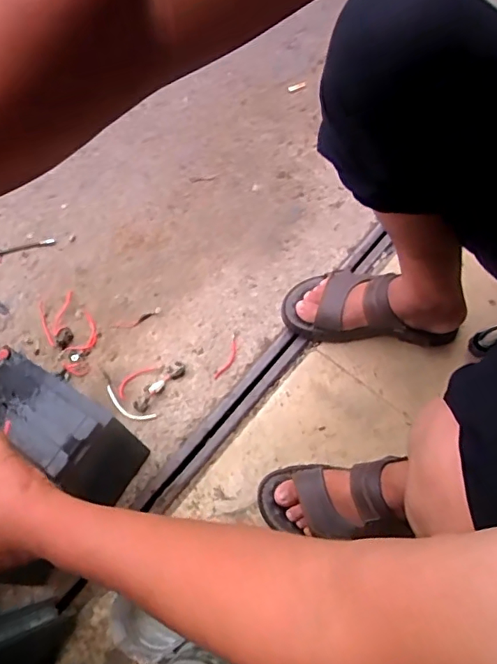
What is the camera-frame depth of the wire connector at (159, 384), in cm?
83.2
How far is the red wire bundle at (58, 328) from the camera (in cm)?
93.5
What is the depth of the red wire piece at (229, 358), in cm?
84.8
